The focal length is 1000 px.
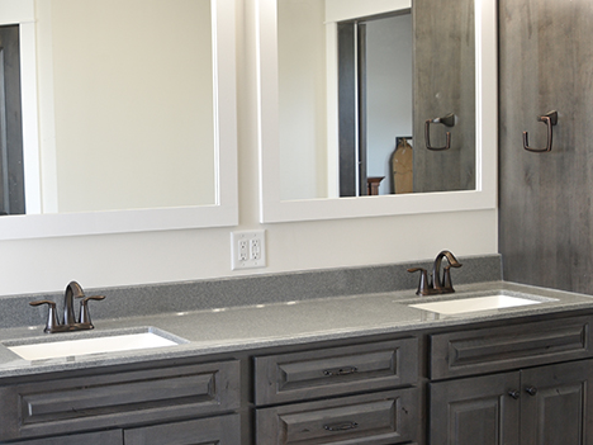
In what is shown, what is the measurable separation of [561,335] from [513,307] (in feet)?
0.68

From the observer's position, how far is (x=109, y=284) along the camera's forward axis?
10.0 ft

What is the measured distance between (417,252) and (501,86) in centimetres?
69

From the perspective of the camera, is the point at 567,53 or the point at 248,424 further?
the point at 567,53

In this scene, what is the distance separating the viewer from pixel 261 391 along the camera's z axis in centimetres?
275

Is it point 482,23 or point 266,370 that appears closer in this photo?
point 266,370

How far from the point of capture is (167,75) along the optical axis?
10.1 feet

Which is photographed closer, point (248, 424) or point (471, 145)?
point (248, 424)

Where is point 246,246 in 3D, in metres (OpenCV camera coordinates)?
(-0.17, 0.08, 3.28)

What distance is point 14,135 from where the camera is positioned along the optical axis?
9.39 ft

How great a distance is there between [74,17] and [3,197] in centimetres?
58

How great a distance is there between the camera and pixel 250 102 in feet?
10.7

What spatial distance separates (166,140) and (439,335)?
102cm

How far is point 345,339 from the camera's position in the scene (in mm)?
2870

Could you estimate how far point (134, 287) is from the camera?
3076mm

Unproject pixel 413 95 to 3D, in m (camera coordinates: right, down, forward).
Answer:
(0.41, -0.45, 3.56)

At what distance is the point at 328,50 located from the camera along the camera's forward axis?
3.39 meters

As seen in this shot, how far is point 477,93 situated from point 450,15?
0.30 metres

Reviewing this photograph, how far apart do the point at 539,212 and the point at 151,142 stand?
1434 mm

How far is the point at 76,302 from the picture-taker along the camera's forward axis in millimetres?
2958

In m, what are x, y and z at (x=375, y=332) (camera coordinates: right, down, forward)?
(0.22, 0.32, 2.91)
